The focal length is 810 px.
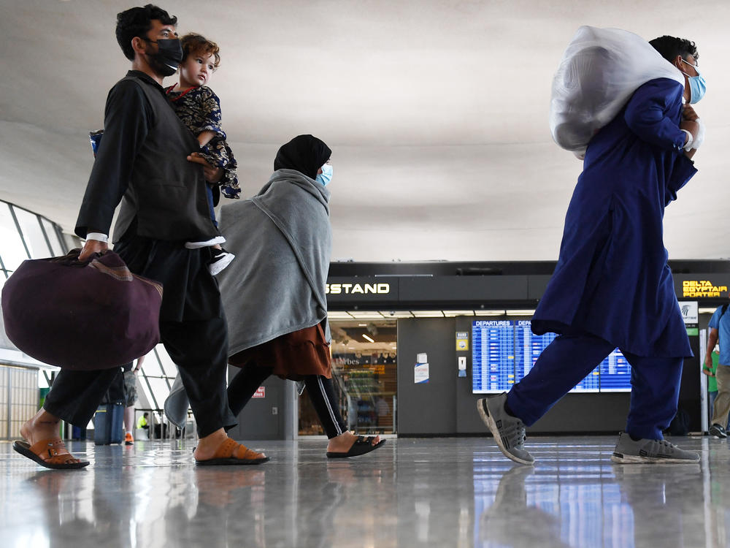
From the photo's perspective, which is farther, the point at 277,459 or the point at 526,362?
the point at 526,362

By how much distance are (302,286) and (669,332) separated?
1.70 m

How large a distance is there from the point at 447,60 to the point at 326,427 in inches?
267

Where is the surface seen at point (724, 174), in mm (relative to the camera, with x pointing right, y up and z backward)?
(6194, 1704, -13930)

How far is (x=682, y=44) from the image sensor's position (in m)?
3.38

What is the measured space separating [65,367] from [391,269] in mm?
20087

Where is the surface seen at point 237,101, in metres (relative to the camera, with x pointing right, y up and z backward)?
(-1.73, 2.34, -10.95)

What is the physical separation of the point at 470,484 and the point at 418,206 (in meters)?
14.0

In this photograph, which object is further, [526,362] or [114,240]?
[526,362]

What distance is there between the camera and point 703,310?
14180mm

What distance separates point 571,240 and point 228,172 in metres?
1.32

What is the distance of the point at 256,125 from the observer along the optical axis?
11.8 meters

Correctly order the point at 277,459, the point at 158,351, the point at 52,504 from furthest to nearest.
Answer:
the point at 158,351
the point at 277,459
the point at 52,504

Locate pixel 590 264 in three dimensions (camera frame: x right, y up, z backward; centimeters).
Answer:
(82, 4, -293)

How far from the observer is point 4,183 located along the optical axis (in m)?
15.9

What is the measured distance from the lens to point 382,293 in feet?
45.2

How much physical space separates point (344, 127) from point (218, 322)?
30.0 feet

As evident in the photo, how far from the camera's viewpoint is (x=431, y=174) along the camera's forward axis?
45.6ft

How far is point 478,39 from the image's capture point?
915 centimetres

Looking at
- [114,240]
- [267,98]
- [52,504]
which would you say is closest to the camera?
[52,504]

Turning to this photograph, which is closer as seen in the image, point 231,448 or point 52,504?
point 52,504

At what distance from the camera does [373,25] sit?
8773mm

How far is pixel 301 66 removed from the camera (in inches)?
387
